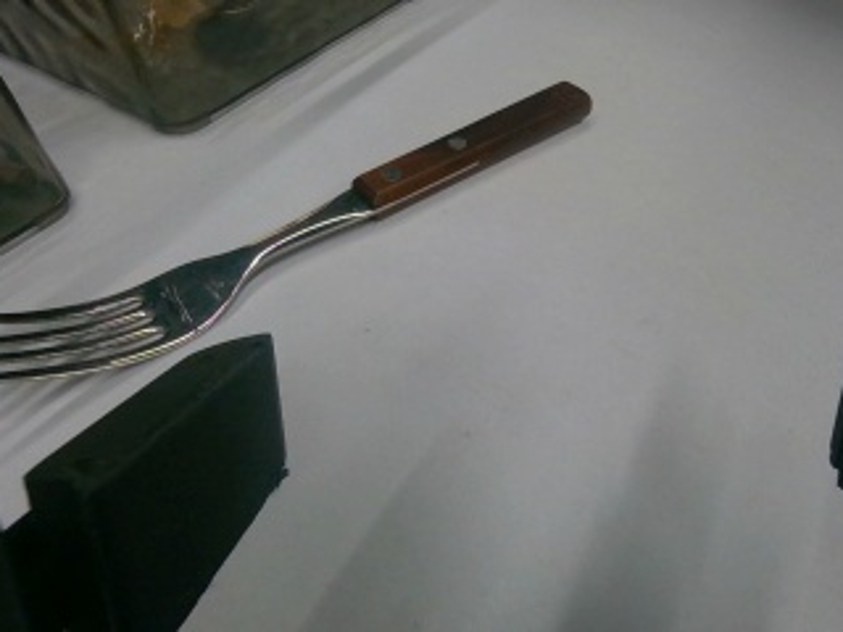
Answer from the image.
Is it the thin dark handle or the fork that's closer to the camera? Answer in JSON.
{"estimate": "fork"}
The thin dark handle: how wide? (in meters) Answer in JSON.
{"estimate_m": 0.016}
